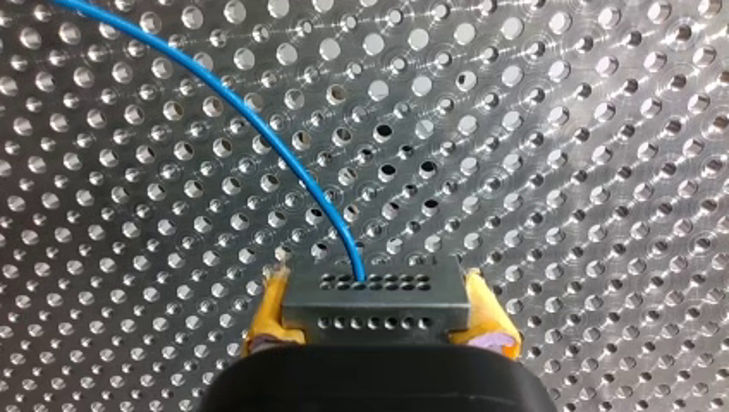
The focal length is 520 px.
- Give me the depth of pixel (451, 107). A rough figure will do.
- About 240 mm.
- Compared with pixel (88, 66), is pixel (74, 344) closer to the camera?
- No.
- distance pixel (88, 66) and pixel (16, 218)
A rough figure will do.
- My estimate is 100 mm.
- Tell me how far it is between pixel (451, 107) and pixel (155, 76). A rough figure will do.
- I get 140 mm.
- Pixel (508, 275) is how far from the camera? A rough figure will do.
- Around 273 mm.
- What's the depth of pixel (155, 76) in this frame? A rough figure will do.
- Around 246 mm.
